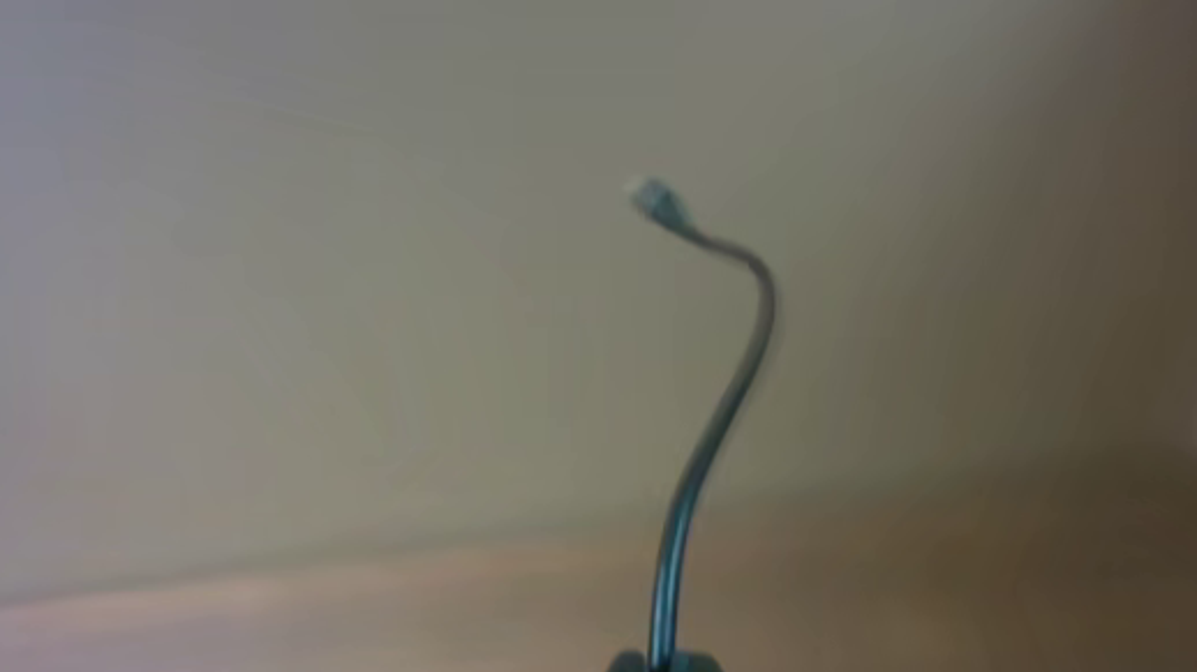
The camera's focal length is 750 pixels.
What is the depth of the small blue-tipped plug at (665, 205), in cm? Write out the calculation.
Physical size: about 5.5 cm
Endpoints: (631, 183), (692, 224)
Size in the image = sqrt((692 - 631)^2 + (224 - 183)^2) = 73 px
Depth = focal length * physical size / size in the image = 750 * 5.5 / 73 = 56.5 cm
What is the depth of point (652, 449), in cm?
68.7
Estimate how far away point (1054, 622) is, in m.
0.593
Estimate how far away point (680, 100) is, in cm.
51.3
